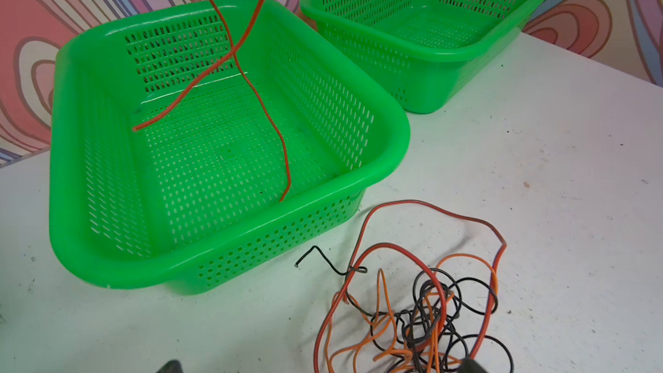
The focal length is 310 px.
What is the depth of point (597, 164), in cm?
35.4
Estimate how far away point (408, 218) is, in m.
0.315
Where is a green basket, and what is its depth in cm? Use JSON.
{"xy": [165, 207], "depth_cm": 32.8}
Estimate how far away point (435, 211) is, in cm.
32.0
